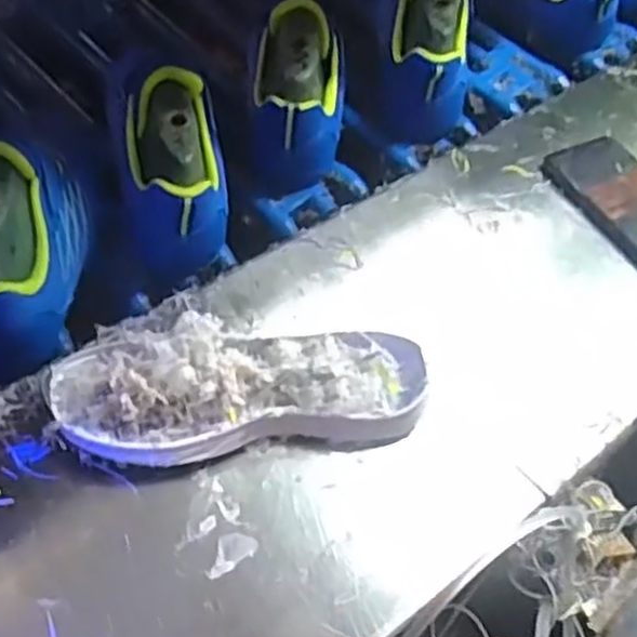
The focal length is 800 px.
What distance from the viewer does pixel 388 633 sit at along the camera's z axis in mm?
400

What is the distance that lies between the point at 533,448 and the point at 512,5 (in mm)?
570

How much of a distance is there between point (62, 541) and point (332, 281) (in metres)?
0.251

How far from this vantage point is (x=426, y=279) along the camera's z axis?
57.3 cm

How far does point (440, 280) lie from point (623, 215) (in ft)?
0.517

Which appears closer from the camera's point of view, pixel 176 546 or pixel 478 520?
pixel 176 546

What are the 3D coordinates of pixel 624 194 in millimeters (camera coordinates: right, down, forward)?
(229, -92, 640)

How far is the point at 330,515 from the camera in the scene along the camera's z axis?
0.433m

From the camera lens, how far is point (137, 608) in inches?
14.97

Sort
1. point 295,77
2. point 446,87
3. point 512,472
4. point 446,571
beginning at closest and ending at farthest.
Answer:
point 446,571
point 512,472
point 295,77
point 446,87

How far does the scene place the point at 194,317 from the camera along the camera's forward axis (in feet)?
1.465

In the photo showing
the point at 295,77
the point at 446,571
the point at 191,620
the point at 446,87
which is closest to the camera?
the point at 191,620

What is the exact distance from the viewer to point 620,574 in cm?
51.7

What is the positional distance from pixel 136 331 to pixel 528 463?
0.254 meters

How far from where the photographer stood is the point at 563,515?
1.516 feet

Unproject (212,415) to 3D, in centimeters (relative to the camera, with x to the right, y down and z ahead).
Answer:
(-5.9, 5.5, 43.8)

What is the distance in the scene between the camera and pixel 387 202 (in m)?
0.613

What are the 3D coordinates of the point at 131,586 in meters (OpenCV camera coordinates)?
(-0.095, 0.136, 0.387)

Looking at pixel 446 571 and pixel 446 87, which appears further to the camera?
pixel 446 87

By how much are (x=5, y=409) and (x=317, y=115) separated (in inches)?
12.33

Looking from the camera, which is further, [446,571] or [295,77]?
[295,77]

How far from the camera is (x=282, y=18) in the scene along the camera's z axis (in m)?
0.627

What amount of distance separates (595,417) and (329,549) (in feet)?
0.654
